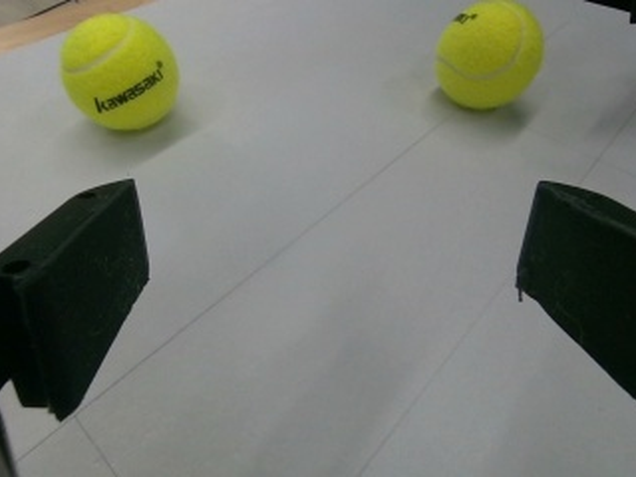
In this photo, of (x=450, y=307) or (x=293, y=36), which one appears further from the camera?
(x=293, y=36)

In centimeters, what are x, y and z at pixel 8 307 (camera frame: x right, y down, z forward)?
(-4.5, 1.0, 6.1)

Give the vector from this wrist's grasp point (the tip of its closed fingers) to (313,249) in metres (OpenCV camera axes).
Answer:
(-0.004, 0.010, 0.113)

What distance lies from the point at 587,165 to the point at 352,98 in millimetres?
159

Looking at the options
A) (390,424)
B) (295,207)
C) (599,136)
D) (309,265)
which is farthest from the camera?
(599,136)

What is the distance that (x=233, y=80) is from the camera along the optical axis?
0.319 m

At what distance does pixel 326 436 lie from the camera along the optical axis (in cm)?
16.2

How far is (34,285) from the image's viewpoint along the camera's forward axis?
62 mm

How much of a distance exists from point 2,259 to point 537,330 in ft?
0.664

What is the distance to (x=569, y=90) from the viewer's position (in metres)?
0.331

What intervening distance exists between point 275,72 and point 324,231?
164 millimetres

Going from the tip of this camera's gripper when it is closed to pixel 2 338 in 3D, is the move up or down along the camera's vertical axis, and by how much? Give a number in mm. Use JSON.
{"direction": "down", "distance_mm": 20}

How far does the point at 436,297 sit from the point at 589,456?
0.083 m

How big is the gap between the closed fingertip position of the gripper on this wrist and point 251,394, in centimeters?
9.6

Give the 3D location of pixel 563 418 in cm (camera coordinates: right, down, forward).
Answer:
(9.7, 7.1, 17.2)

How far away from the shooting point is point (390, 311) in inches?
7.87

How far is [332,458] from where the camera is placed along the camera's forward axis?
15.8cm

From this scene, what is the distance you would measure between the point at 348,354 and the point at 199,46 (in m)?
0.287

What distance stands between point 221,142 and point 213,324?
0.427ft

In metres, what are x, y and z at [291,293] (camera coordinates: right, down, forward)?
(-0.013, 0.026, 0.203)

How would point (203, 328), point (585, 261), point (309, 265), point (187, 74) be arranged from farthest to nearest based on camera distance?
point (187, 74), point (309, 265), point (203, 328), point (585, 261)

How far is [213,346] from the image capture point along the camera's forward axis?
0.183 m

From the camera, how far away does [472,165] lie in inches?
10.62

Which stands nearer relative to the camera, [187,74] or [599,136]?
[599,136]

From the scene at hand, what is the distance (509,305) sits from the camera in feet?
0.673

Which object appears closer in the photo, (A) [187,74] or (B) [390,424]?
(B) [390,424]

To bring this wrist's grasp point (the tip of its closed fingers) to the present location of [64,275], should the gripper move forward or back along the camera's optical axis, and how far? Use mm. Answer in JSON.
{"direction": "back", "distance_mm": 40}
